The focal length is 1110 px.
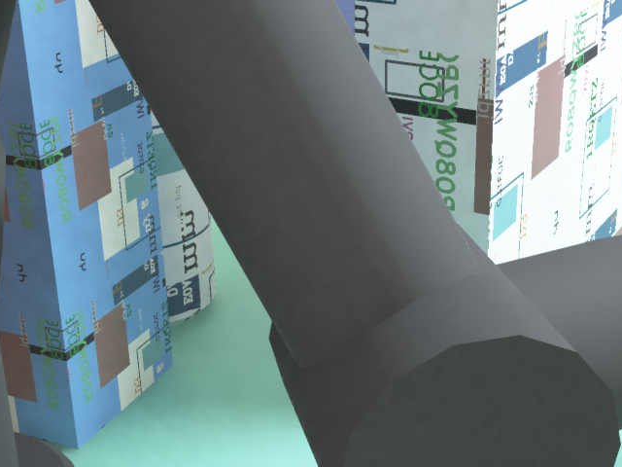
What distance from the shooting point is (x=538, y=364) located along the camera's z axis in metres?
0.238

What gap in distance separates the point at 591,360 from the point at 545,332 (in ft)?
0.107

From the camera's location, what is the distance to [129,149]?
1.409 feet

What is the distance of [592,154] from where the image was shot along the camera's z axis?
0.502 m

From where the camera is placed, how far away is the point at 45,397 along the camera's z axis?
1.397 feet

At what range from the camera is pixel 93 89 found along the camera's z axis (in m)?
0.403

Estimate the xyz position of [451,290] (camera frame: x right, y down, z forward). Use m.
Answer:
(0.032, 0.013, 0.254)

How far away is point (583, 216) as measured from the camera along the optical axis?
0.509 metres

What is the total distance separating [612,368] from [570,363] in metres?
0.039

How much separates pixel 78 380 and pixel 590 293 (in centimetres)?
21.8

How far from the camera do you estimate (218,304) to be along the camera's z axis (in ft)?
1.769

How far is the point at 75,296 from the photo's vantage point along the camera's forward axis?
0.412 meters

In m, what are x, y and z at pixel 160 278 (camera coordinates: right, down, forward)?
(-0.063, 0.019, 0.465)

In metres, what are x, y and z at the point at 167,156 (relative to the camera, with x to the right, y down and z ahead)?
(-0.062, -0.033, 0.481)

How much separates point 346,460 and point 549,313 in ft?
0.220

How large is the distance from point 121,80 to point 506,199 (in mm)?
152

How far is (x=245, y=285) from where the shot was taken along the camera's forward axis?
55.7 centimetres

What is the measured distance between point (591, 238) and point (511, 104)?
5.74 inches
